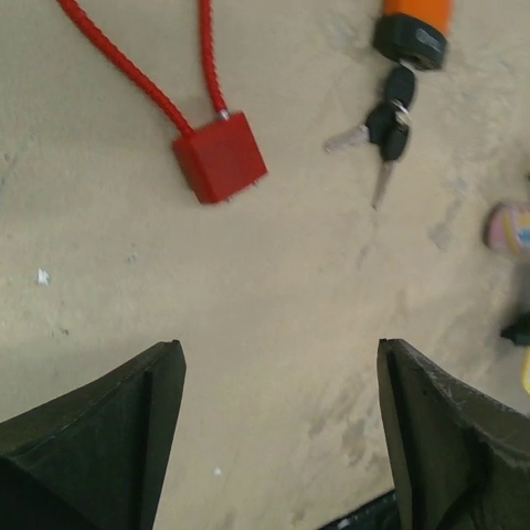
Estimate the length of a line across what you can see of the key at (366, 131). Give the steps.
Physical span ~ 3.8 cm
Opposite edges: (344, 148), (398, 109)
Apparent span = sqrt((398 - 344)**2 + (148 - 109)**2) = 67 px
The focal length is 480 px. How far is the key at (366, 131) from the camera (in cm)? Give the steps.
Depth = focal length * physical span / apparent span = 480 * 3.8 / 67 = 27.2 cm
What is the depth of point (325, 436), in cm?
34.8
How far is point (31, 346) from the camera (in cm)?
19.7
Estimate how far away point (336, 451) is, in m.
0.36
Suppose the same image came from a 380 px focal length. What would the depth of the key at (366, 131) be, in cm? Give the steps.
Depth = focal length * physical span / apparent span = 380 * 3.8 / 67 = 21.6 cm
